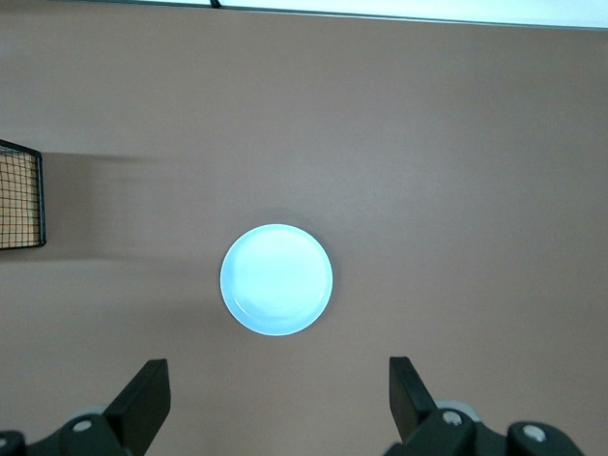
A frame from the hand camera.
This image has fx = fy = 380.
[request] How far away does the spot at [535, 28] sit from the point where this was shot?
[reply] 635 mm
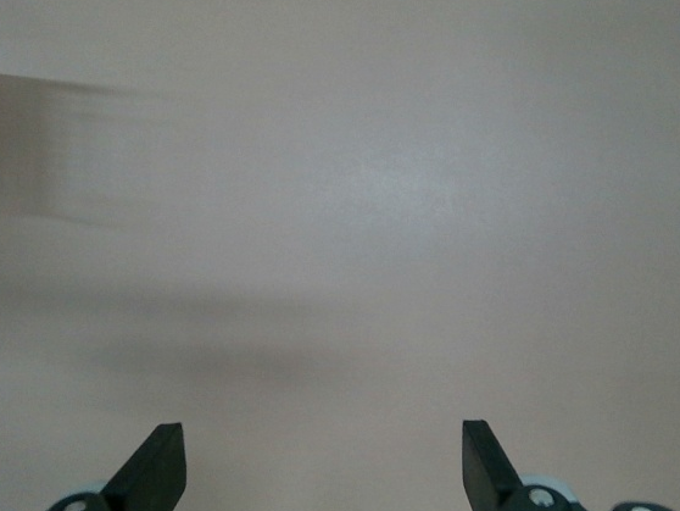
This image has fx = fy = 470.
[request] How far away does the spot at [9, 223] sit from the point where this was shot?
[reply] 607 mm
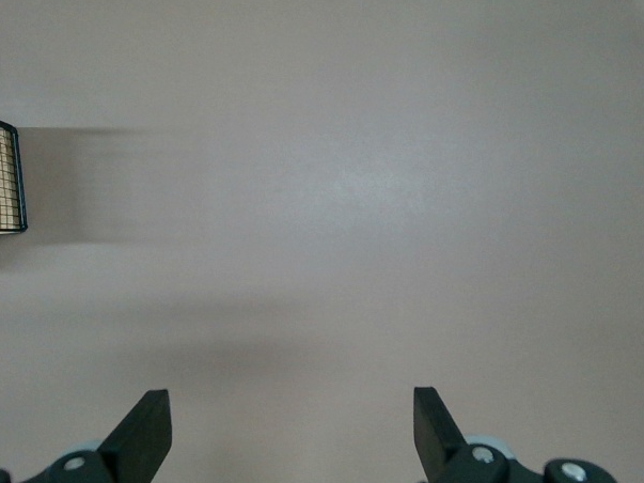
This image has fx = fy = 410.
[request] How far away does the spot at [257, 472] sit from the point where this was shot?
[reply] 642 mm
